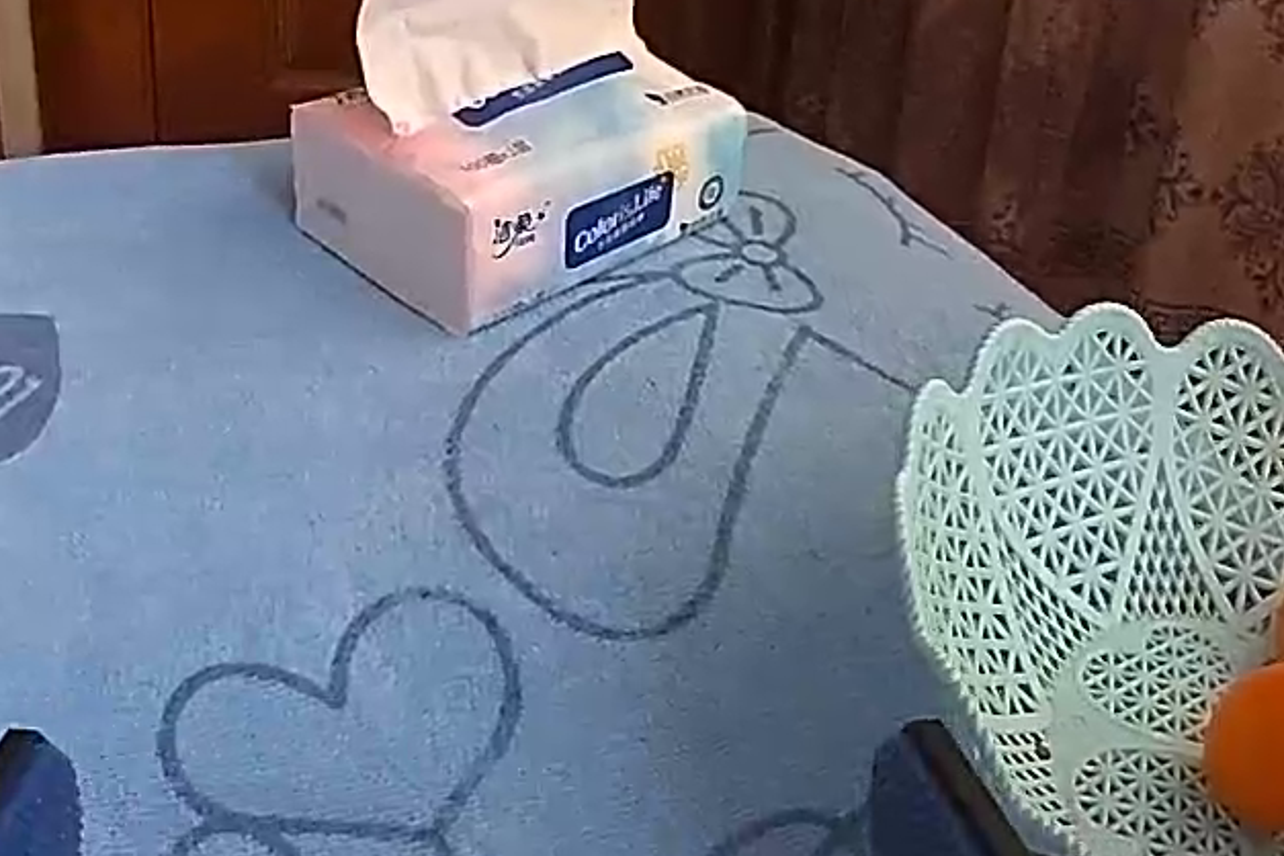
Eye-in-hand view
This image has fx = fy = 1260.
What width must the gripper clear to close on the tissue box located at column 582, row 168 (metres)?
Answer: approximately 0.064 meters
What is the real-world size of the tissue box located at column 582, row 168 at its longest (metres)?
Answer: approximately 0.149 meters
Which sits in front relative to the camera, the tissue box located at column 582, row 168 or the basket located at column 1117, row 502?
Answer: the basket
